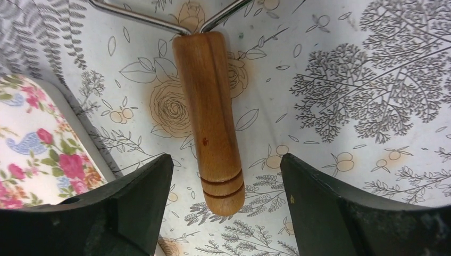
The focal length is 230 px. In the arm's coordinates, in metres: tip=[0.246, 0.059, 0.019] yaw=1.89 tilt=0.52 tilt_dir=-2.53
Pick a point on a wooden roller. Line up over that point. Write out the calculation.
Wooden roller: pixel (199, 48)
Where the gripper would land: (226, 158)
Gap right in the image: about -0.011 m
Gap up in the image: about 0.068 m
Image right, in the arm's axes = (cos(yaw), sin(yaw)) = (cos(1.89), sin(1.89)) = (-0.314, 0.949)
Image up, in the arm's axes = (-sin(yaw), cos(yaw)) = (-0.949, -0.314)
Move = gap right * image right + gap up * image up = -0.011 * (-0.314, 0.949) + 0.068 * (-0.949, -0.314) = (-0.061, -0.032) m
Goal = tip + move = (0.246, 0.059) + (-0.061, -0.032) = (0.185, 0.027) m
Length of the move = sqrt((-0.061)^2 + (-0.032)^2) = 0.069 m
Lined up already (within 0.02 m)? 0.069 >= 0.02, so no
